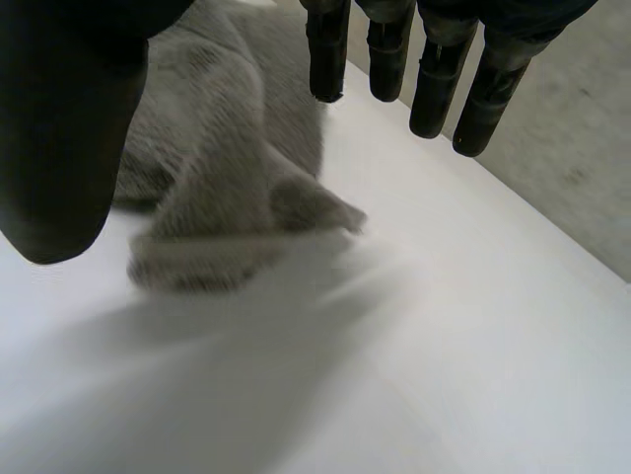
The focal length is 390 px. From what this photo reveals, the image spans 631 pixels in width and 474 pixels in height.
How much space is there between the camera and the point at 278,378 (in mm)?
244

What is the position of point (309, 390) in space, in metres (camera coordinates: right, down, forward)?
(-0.002, 0.100, 0.247)

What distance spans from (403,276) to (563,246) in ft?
1.11

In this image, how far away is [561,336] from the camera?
0.39 metres

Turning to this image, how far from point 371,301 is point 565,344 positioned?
0.724ft

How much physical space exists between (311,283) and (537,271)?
31.6 cm

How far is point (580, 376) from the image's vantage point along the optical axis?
35.7 cm

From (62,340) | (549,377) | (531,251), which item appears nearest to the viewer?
(62,340)

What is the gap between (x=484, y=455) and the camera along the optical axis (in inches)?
10.48

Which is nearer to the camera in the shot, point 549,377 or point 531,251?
point 549,377

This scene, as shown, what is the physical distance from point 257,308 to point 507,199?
467 millimetres

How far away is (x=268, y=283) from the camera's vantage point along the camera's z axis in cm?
28.8

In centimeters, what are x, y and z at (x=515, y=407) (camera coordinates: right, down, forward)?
(16.1, 13.7, 30.5)

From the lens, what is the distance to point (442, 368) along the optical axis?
302mm

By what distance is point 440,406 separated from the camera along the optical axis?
0.28 m

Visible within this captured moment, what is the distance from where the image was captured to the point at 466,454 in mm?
261

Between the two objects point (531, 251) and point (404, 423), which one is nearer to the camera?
point (404, 423)
